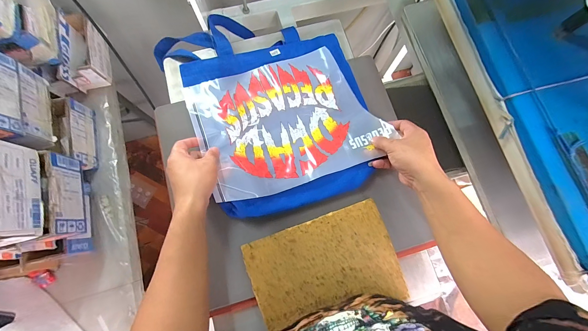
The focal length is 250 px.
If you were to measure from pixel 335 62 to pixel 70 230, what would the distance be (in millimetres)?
584

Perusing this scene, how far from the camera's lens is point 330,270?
426 millimetres

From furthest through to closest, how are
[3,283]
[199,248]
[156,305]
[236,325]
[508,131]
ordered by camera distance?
[3,283] → [236,325] → [508,131] → [199,248] → [156,305]

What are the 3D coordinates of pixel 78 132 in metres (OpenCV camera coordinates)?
(-0.476, -0.072, 0.554)

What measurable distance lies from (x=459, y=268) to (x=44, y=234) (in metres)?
0.652

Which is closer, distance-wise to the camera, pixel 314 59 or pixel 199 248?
pixel 199 248

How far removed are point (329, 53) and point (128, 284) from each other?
65.5 cm

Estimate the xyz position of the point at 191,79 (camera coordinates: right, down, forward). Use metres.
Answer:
(-0.199, -0.168, 0.491)

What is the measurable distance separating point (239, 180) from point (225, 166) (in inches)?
1.39

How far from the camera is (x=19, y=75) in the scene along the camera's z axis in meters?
0.470

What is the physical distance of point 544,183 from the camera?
0.365m

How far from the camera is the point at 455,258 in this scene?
13.62 inches

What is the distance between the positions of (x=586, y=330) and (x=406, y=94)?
1.628 ft

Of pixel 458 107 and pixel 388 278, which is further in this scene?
pixel 458 107

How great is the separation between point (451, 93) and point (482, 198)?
0.222 metres

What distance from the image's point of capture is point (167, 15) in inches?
27.34

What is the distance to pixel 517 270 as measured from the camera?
305mm

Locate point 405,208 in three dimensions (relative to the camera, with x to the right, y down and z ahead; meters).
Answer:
(0.206, 0.080, 0.462)

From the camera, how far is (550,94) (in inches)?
14.82

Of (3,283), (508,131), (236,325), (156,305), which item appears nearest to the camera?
(156,305)

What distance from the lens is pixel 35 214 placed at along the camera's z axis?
412mm

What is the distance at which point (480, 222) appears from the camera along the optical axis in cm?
34.0

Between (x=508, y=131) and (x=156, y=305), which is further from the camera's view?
(x=508, y=131)
